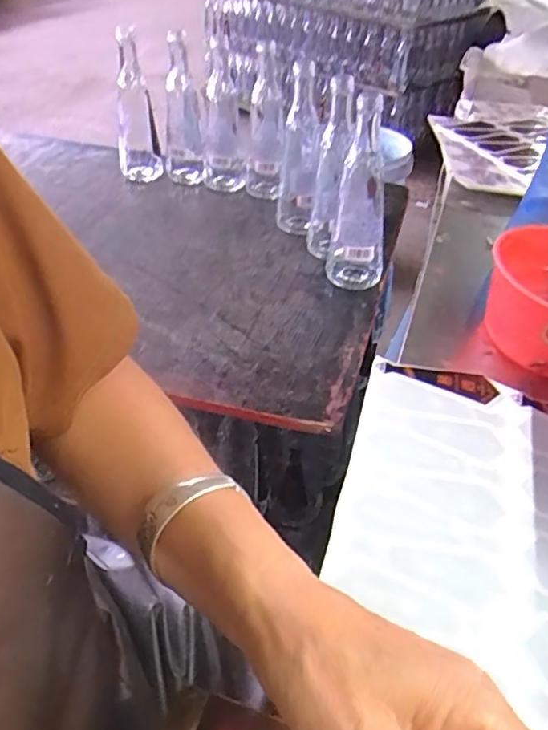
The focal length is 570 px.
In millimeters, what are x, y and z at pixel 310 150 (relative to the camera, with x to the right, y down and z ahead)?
(46, -269, 733)

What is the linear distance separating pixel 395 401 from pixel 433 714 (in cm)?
32.5

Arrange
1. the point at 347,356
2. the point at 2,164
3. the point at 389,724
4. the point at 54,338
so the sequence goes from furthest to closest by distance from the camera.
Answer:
the point at 347,356
the point at 54,338
the point at 2,164
the point at 389,724

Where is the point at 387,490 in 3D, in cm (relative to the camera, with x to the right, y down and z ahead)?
(8.3, 9.1, 40.9)

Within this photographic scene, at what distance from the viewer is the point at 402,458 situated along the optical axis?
0.436 metres

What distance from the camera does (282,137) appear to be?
79.9cm

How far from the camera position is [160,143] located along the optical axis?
3.128 ft

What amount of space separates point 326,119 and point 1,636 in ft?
2.096

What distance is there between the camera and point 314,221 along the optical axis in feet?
2.581

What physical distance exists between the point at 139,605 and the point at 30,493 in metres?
0.226

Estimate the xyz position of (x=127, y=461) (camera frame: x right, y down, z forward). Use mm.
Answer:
(-72, 48, 285)

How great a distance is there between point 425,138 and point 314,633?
234.3 cm

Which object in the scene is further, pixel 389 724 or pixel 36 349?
pixel 36 349

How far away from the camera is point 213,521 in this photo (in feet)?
0.773

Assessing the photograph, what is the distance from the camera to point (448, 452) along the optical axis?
445 millimetres

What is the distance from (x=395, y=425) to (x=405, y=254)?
1.662 m

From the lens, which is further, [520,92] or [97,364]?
[520,92]

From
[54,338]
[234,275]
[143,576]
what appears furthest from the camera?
[234,275]

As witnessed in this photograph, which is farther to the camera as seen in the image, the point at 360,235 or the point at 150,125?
the point at 150,125

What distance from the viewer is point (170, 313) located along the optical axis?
68.4cm

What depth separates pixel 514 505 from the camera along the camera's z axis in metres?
0.416

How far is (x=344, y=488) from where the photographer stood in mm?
409

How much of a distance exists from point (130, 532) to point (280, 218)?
641 millimetres
